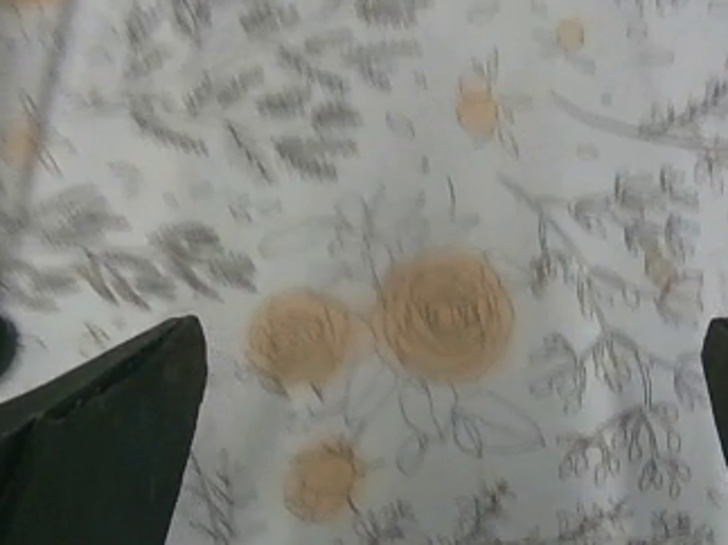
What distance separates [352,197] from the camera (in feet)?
0.870

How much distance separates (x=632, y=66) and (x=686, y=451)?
0.123 meters

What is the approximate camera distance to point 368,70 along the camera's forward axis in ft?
0.917

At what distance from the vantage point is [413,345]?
24.9cm

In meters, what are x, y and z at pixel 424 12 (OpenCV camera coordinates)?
(0.020, -0.086, 0.286)

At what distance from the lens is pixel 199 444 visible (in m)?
0.243

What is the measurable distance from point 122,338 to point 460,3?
0.490ft

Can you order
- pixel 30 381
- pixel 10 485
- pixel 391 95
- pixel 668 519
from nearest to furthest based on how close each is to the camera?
1. pixel 10 485
2. pixel 668 519
3. pixel 30 381
4. pixel 391 95

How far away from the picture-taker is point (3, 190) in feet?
0.889

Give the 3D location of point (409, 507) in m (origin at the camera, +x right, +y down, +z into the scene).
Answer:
(0.012, 0.062, 0.235)

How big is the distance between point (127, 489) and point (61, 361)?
0.460 feet

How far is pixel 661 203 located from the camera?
0.852ft

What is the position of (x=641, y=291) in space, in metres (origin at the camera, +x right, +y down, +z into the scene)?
(0.081, 0.006, 0.251)

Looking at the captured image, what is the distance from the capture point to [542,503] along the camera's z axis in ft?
0.765

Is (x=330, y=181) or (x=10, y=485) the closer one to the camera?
(x=10, y=485)

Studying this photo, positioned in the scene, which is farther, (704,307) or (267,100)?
(267,100)

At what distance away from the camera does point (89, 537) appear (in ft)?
0.363

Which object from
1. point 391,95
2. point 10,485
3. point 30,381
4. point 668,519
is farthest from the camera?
point 391,95

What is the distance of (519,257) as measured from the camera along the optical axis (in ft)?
0.841

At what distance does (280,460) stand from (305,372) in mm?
24

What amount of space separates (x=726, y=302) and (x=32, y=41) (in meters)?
0.230

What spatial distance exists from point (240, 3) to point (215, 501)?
0.157m

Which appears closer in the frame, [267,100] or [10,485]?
[10,485]
